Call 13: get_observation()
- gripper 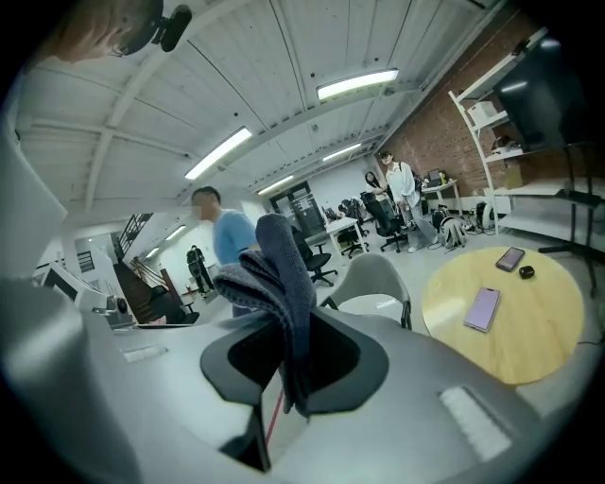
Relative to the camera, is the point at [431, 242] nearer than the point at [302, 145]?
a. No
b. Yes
b.
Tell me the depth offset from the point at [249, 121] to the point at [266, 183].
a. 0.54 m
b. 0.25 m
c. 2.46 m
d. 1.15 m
c.
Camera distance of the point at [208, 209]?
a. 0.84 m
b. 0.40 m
a.
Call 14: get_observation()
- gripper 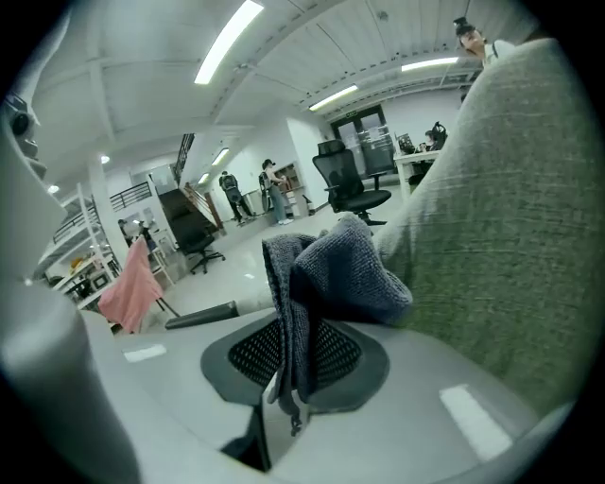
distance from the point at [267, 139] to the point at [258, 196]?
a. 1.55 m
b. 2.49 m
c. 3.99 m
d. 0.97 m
a.
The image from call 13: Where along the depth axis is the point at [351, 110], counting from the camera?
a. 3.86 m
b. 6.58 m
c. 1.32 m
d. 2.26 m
d.
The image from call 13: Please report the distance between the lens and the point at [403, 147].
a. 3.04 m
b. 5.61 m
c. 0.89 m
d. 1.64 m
a.
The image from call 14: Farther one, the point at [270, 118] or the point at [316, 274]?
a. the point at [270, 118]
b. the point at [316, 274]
a.
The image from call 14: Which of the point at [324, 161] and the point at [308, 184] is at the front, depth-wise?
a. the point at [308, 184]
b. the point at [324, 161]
b.
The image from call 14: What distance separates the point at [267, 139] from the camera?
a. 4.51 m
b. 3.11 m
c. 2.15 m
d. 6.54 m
b.
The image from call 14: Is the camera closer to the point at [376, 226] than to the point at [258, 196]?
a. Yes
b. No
a.
